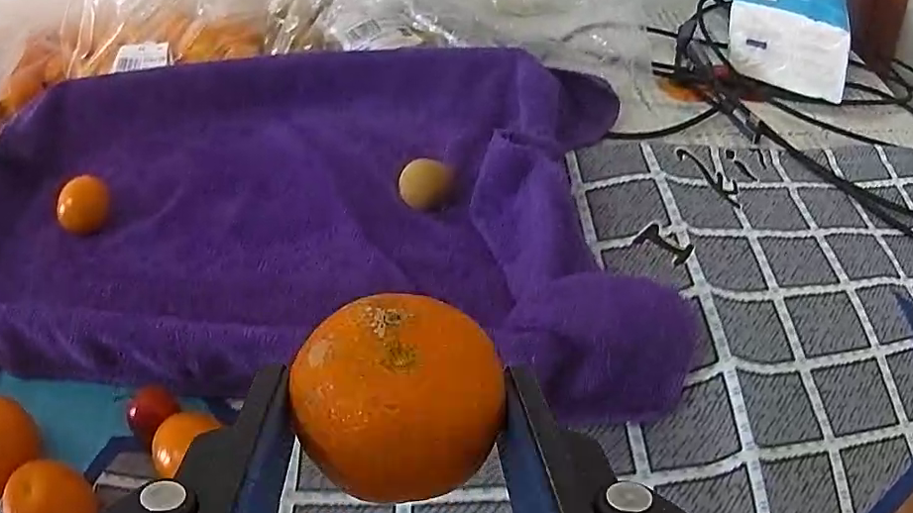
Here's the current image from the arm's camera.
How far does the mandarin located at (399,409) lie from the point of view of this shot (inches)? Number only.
3.9
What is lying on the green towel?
The towel is actually purple, and a small orange item and a tan round item are lying on it.
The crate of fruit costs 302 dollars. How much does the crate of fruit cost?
The crate of fruit costs 302 dollars.
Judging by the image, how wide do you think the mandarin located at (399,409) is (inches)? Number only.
1.5
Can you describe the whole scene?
A gripper with dark fingers is at an orange fruit, above a grey checked cloth with a purple towel spread out on it. An orange item and a tan round item lie on the towel, with more orange and red fruit at the lower left. Plastic bags, black cables and a blue and white packet are in the background.
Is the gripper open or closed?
Partly open, around an orange fruit
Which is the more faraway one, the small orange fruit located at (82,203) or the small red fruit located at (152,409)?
small orange fruit
